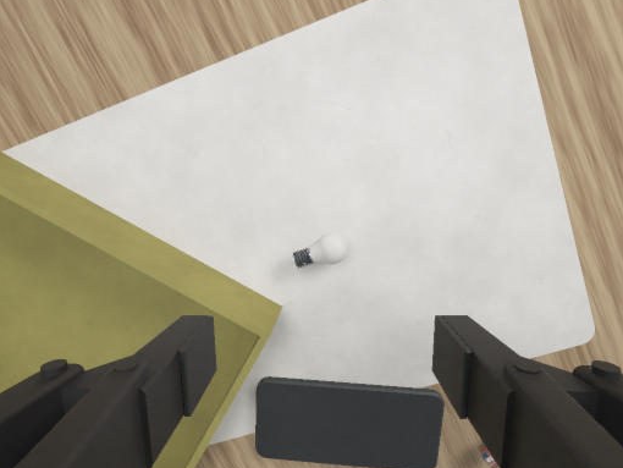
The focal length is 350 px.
**Could you estimate how far the phone at (348, 424) is from the camera?**
About 0.288 metres

**If you measured from the camera, would the bin at (61, 298) or pixel (97, 232) be closer?**
Pixel (97, 232)

**Where along the depth axis is the bulb at (321, 251), counting from the camera?**
About 0.255 metres

